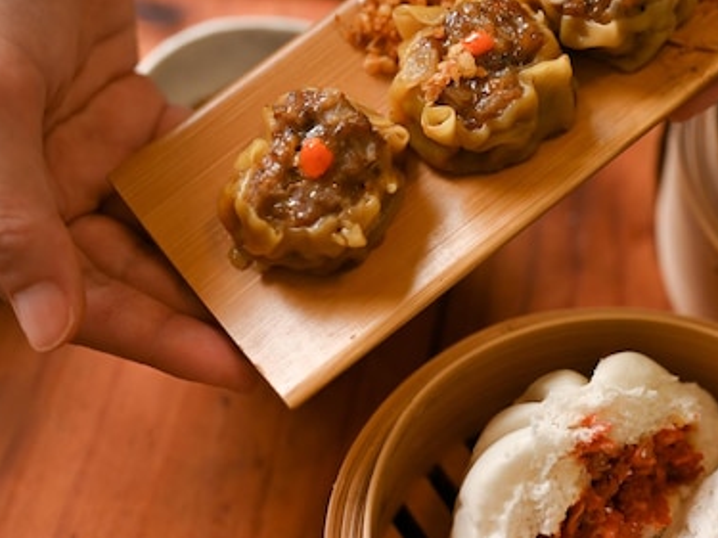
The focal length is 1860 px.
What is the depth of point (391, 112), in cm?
48.7
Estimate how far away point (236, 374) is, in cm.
46.0
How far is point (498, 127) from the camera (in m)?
0.467
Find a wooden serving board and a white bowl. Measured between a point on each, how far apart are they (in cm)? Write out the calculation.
Wooden serving board: at (498, 200), depth ~ 47.3 cm
White bowl: at (215, 54), depth ~ 55.2 cm
Offset in the image plane ~ 9.2 cm
Depth offset = 55.2 - 47.3 = 7.9 cm
Distance = sqrt(offset in the image plane**2 + depth offset**2) = sqrt(9.2**2 + 7.9**2) = 12.1 cm
